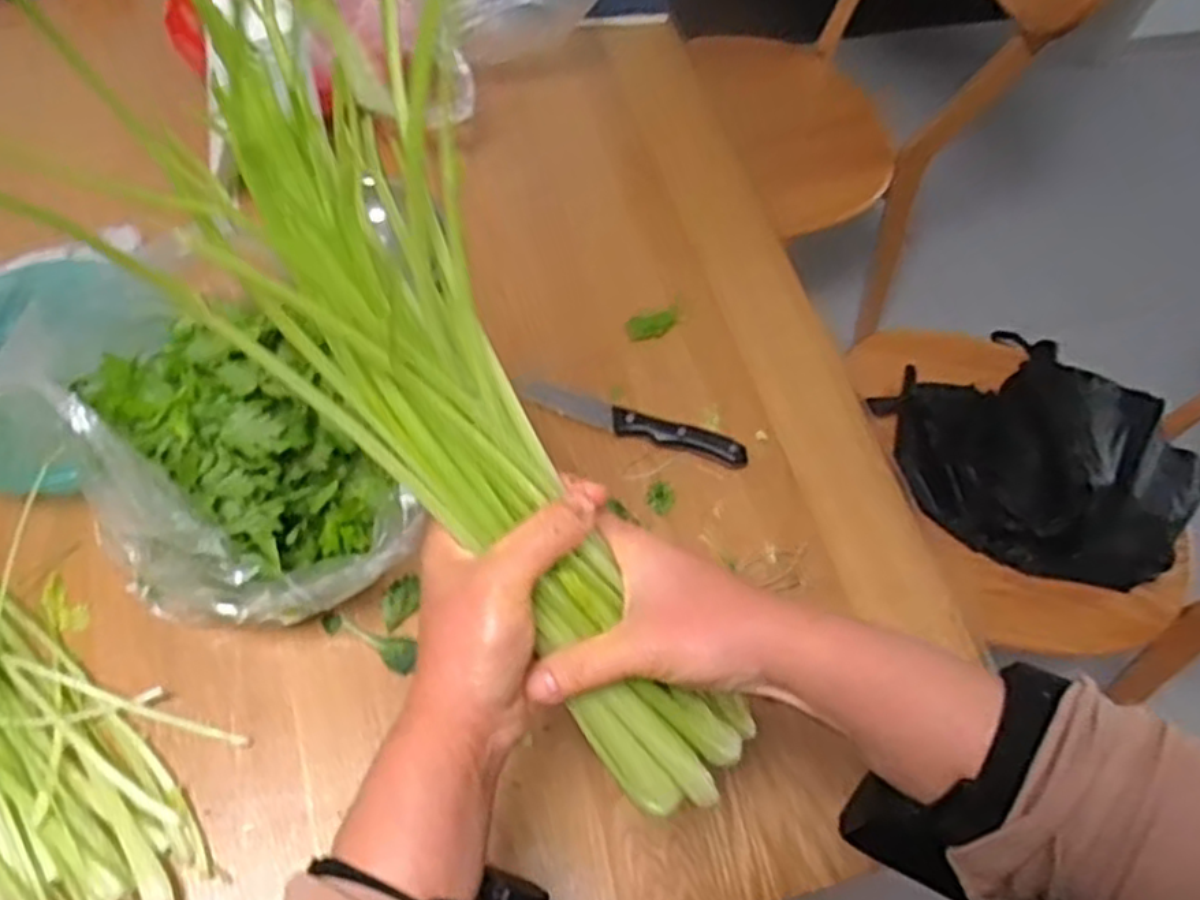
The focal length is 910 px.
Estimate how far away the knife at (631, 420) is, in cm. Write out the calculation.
Opposite edges: (515, 390), (748, 457)
True span parallel to the image plane: about 19.8 cm
Span in the image = sqrt((748 - 515)^2 + (457 - 390)^2) = 242 px
Depth = focal length * true span / span in the image = 910 * 19.8 / 242 = 74.5 cm
